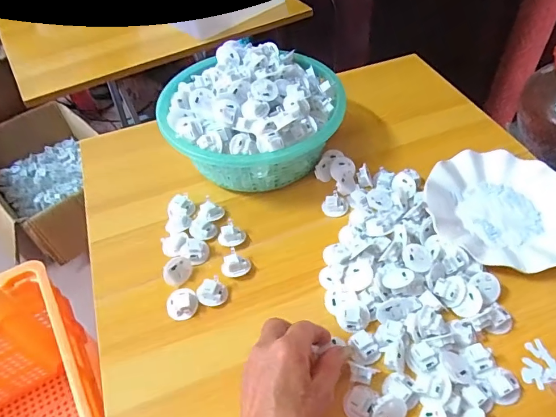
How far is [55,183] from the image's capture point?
128.1cm

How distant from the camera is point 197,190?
0.620m

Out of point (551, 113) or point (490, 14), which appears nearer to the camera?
point (551, 113)

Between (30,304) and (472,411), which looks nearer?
(472,411)

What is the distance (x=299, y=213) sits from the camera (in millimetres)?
538

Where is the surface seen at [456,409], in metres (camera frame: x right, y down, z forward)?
(0.157, 0.176, 0.357)

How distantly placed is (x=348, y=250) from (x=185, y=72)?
326mm

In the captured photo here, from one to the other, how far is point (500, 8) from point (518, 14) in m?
0.055

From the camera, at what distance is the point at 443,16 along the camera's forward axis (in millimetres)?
1246

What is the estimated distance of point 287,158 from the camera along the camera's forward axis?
50.1 cm

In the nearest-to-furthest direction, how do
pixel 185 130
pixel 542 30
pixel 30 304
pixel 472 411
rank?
pixel 472 411
pixel 185 130
pixel 30 304
pixel 542 30

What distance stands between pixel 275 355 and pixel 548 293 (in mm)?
316

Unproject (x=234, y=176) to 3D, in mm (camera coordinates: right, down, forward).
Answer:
(-53, -40, 522)

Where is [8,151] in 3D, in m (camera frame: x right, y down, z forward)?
(-0.821, -0.173, 1.319)

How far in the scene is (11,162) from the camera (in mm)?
1335

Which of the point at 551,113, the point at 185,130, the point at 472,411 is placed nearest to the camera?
the point at 472,411

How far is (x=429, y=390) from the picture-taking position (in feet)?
1.183

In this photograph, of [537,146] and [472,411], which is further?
[537,146]

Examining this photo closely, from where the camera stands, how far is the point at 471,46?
1.255 m

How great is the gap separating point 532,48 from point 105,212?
3.926 feet

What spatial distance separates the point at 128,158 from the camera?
2.090ft

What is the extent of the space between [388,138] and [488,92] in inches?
35.35

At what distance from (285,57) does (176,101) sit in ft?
0.551
